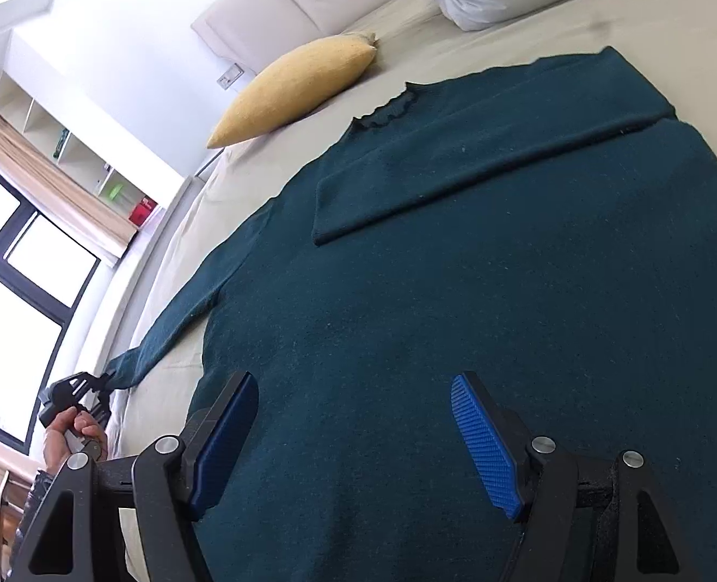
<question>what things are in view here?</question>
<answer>i can see a dark green sweater laid out on a bed, a yellow cushion, a window with a curtain, some shelves, a hand holding a black gripper, and gripper jaws with blue pads.</answer>
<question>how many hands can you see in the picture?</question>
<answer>there's one hand, over on the left side.</answer>
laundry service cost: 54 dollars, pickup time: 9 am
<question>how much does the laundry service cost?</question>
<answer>the laundry service costs 54 dollars.</answer>
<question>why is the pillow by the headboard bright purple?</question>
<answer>it's not purple, the pillow by the headboard is yellow.</answer>
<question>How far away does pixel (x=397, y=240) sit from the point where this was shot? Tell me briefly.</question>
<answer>Close to 25.9 cm.</answer>
